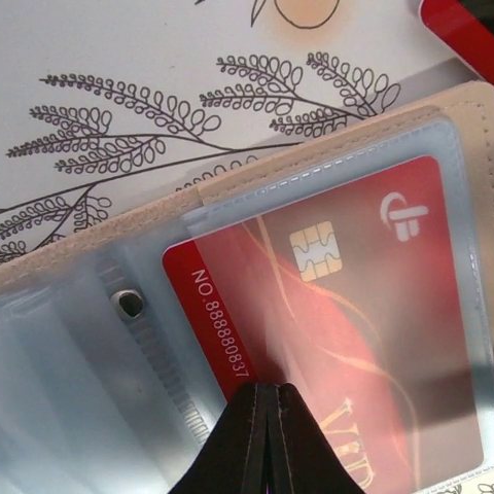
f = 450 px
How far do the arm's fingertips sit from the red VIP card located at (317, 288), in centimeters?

2.9cm.

